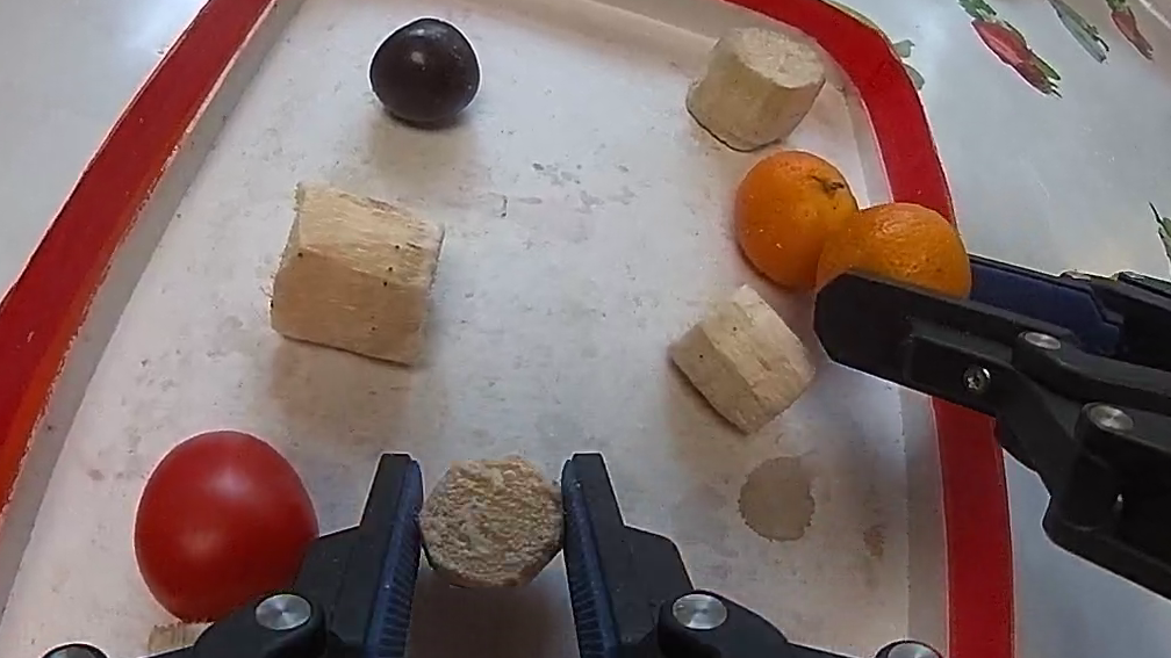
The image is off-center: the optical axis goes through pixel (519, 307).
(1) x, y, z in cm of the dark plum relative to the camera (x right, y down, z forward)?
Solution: [-1.6, -5.4, 17.3]
